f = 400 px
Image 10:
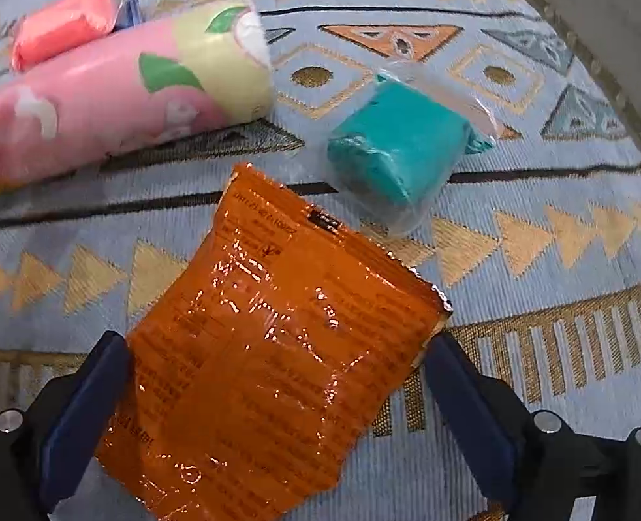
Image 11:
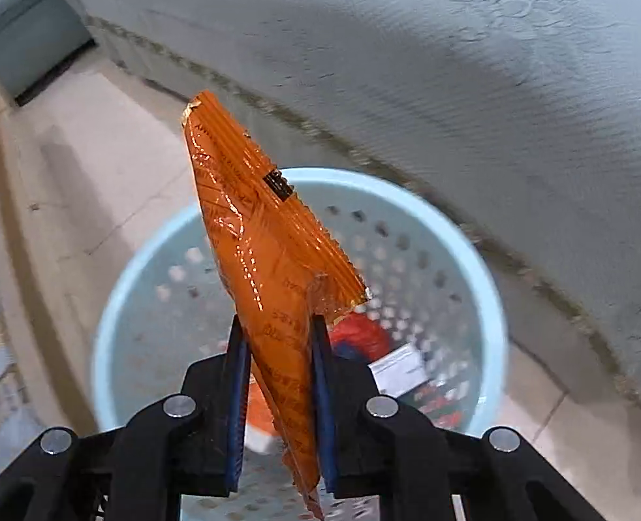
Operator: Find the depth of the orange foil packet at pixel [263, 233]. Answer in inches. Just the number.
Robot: 4.1
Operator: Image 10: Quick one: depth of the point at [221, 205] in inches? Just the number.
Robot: 5.2
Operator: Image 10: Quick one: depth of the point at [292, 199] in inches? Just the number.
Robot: 5.1
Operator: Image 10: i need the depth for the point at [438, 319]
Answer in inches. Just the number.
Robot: 4.8
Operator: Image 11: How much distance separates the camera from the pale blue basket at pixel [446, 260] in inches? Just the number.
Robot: 10.3
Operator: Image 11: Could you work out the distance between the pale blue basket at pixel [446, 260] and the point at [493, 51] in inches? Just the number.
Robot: 6.1
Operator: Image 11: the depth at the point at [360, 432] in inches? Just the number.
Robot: 3.1
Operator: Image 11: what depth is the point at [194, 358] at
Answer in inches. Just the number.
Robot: 13.9
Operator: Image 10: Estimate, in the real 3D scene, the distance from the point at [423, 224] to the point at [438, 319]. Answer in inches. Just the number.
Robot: 1.5
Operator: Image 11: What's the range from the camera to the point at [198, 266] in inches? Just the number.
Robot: 12.9
